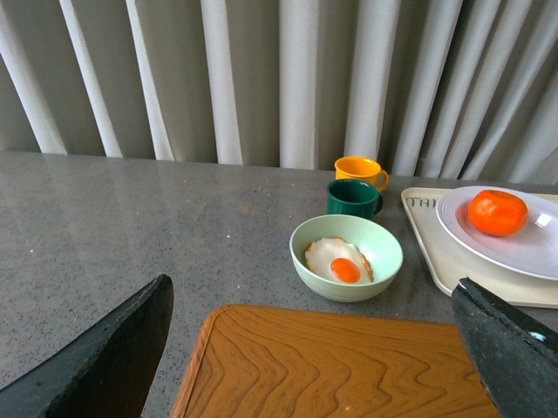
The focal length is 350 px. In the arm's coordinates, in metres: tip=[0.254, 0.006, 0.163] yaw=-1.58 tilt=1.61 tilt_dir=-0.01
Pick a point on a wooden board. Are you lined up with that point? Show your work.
Wooden board: pixel (264, 361)
Spot straight below the gripper: below the picture
Offset right in the picture ≈ -0.016 m
Offset up in the picture ≈ 0.141 m
Picture right, in the arm's axes = (cos(yaw), sin(yaw)) = (cos(-1.58), sin(-1.58)) = (-0.009, -1.000)
Picture up, in the arm's axes = (-sin(yaw), cos(yaw)) = (1.000, -0.009)
Move = offset right × picture right + offset up × picture up = -0.016 × (-0.009, -1.000) + 0.141 × (1.000, -0.009) = (0.141, 0.015) m
Goal = tip + move = (0.254, 0.006) + (0.141, 0.015) = (0.395, 0.021) m
Distance to move = √(0.141² + 0.015²) = 0.142 m
Lined up (within 0.02 m)? 0.142 ≥ 0.02, so no
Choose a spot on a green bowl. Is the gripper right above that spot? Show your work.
Green bowl: pixel (375, 241)
Spot straight below the gripper: below the picture
Offset right in the picture ≈ 0.118 m
Offset up in the picture ≈ 0.293 m
Picture right, in the arm's axes = (cos(yaw), sin(yaw)) = (cos(-1.58), sin(-1.58)) = (-0.009, -1.000)
Picture up, in the arm's axes = (-sin(yaw), cos(yaw)) = (1.000, -0.009)
Move = offset right × picture right + offset up × picture up = 0.118 × (-0.009, -1.000) + 0.293 × (1.000, -0.009) = (0.292, -0.121) m
Goal = tip + move = (0.254, 0.006) + (0.292, -0.121) = (0.546, -0.115) m
Distance to move = √(0.292² + (-0.121)²) = 0.316 m
Lined up (within 0.02 m)? 0.316 ≥ 0.02, so no
